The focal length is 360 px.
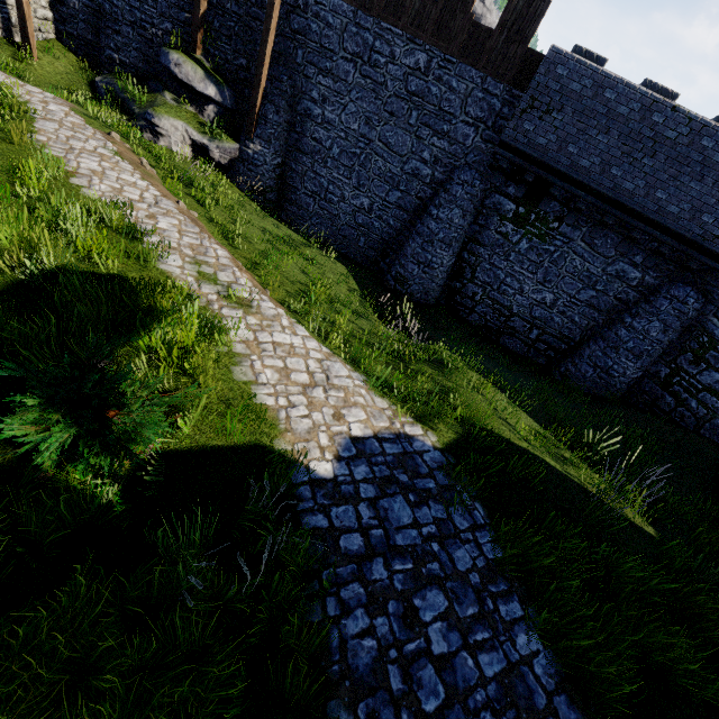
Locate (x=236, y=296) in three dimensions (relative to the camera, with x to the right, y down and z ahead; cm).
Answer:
(-236, -122, 688)

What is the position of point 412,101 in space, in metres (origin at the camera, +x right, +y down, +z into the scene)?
(1.91, -9.25, 12.90)

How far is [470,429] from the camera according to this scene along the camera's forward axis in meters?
6.90

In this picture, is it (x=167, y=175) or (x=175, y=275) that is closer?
(x=175, y=275)

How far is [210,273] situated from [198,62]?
474 inches

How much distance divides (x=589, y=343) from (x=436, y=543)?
12.3m

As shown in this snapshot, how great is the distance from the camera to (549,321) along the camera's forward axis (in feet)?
47.9

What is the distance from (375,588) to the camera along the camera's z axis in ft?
13.3

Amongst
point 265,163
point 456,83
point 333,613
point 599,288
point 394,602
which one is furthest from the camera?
point 265,163

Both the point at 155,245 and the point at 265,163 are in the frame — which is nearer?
the point at 155,245

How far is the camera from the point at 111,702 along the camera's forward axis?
8.21 feet

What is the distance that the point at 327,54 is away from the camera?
43.4 feet

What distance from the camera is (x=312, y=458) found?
195 inches

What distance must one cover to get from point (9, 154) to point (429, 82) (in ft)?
39.8

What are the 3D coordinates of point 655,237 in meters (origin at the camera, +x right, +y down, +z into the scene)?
(9.66, -3.98, 11.73)

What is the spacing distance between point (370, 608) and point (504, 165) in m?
13.6

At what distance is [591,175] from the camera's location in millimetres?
11562

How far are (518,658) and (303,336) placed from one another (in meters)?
5.61

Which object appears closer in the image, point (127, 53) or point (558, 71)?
point (558, 71)

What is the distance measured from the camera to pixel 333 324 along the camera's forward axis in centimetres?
934

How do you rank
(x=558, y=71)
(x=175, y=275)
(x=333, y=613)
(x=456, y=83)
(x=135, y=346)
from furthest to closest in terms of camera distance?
(x=456, y=83) > (x=558, y=71) > (x=175, y=275) > (x=135, y=346) > (x=333, y=613)

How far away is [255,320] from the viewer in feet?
22.1

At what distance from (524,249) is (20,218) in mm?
14334
